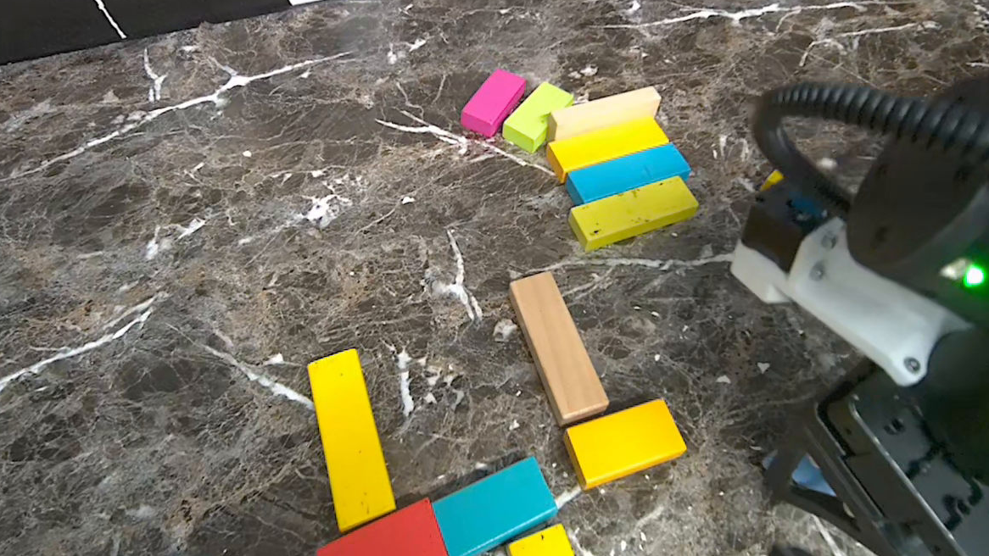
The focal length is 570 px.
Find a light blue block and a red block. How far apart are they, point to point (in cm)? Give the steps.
Light blue block: at (504, 504), depth ≈ 29.2 cm
Red block: at (385, 553), depth ≈ 27.9 cm
Offset across the image ≈ 6.1 cm
Depth offset = 29.2 - 27.9 = 1.3 cm
Total distance = √(offset across the image² + depth offset²) = √(6.1² + 1.3²) = 6.2 cm
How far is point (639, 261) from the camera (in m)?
0.40
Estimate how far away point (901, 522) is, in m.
0.22
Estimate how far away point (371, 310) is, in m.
0.37
